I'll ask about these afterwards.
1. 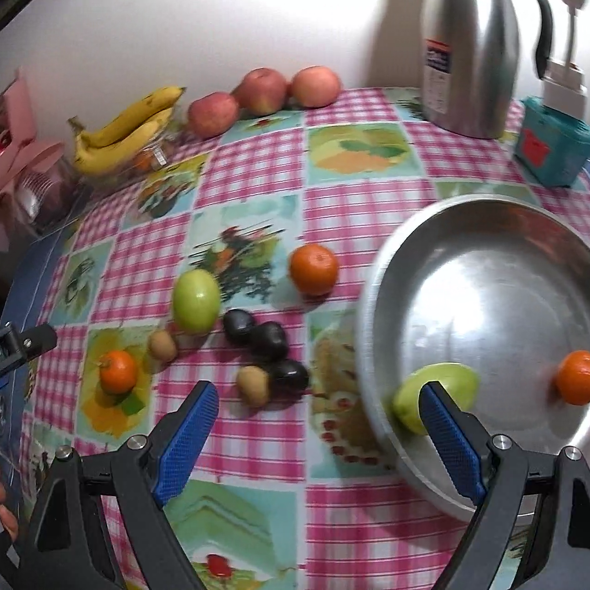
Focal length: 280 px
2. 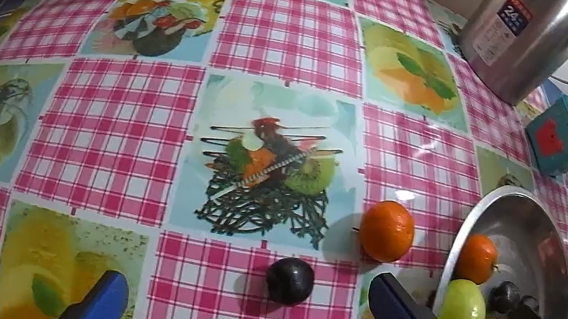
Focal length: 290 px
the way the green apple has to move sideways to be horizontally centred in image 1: right.
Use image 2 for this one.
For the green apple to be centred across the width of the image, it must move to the left.
